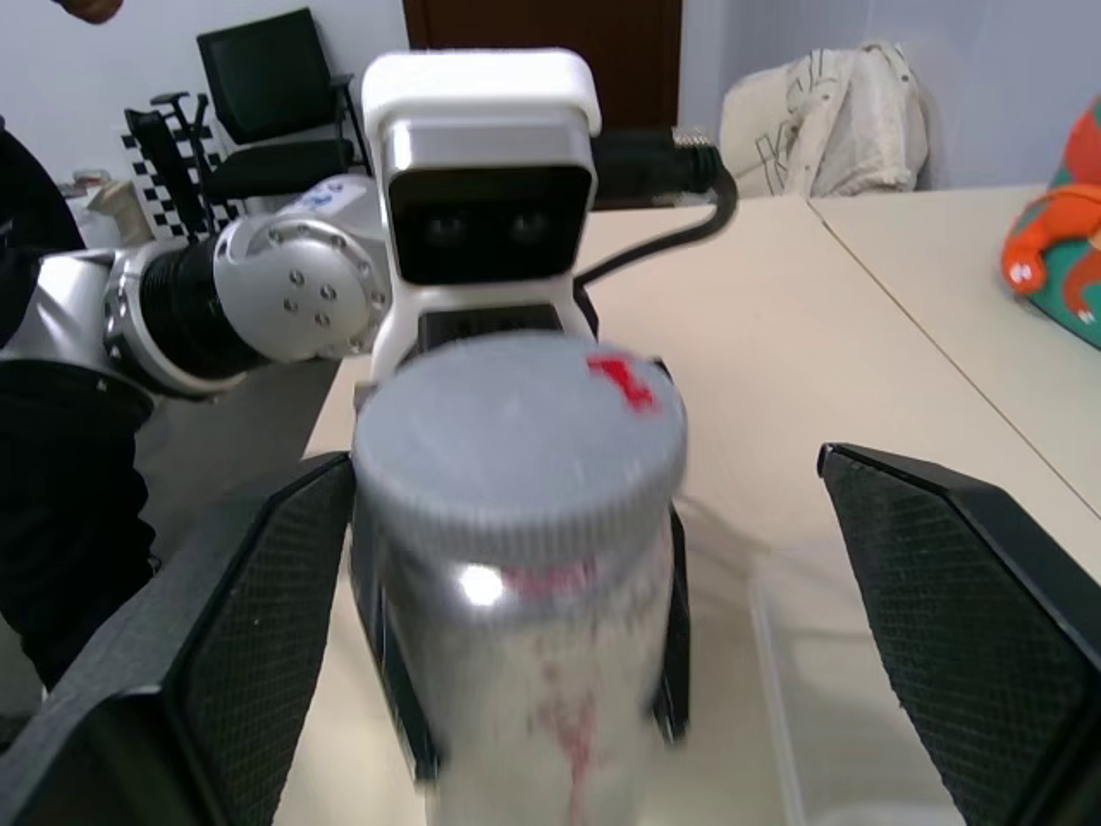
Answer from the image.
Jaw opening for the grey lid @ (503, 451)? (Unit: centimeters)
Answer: approx. 4.5 cm
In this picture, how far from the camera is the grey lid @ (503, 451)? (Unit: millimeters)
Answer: approx. 88 mm
